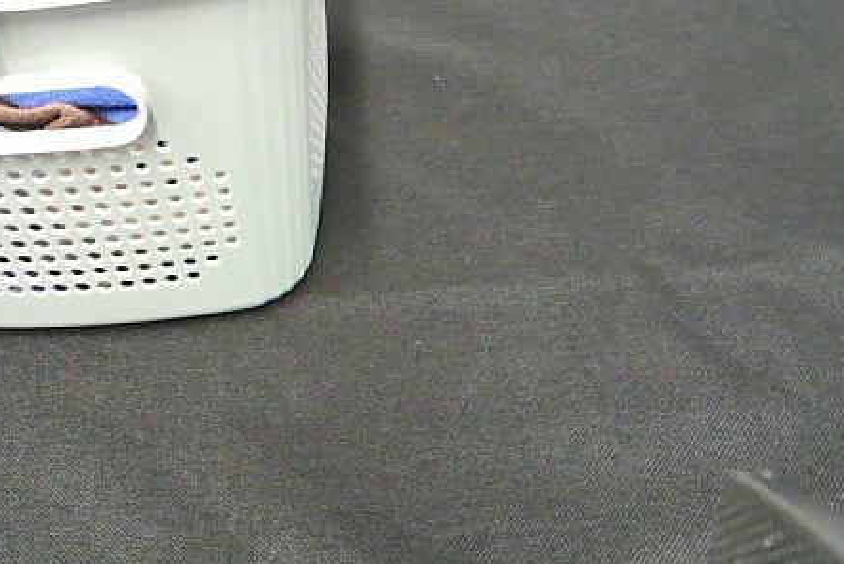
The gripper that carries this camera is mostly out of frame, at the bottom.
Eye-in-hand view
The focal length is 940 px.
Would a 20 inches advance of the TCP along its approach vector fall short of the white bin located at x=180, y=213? no
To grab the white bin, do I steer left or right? left
